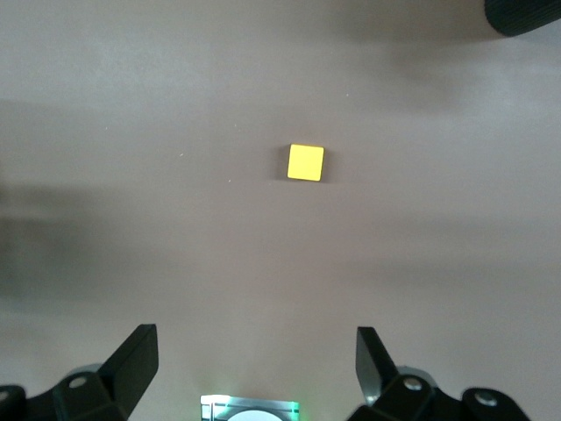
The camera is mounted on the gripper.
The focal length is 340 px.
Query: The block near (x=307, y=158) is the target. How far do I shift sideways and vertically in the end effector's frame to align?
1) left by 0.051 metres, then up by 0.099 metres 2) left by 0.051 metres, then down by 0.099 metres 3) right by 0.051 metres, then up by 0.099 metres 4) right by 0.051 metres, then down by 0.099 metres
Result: 3
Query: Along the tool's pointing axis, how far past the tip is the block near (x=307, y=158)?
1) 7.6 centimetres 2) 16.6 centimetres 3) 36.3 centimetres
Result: 3
